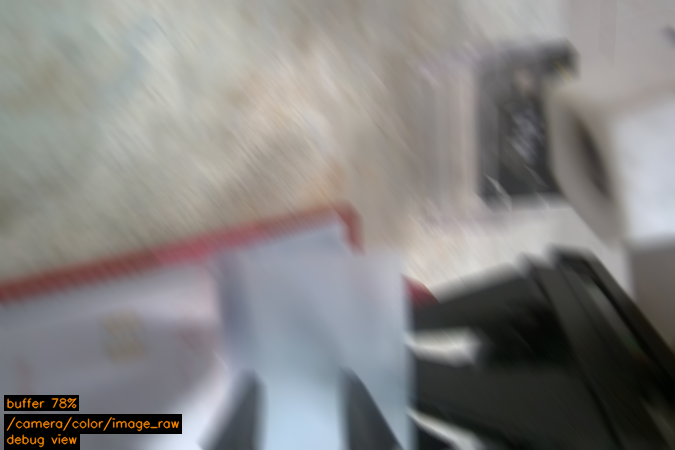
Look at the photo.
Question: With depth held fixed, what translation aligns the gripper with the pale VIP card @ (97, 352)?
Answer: Left: 5.9 cm / up: 1.6 cm

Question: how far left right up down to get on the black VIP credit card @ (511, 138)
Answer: Right: 14.4 cm / up: 4.1 cm

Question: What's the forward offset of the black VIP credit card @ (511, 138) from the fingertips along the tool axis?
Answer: 14.1 cm

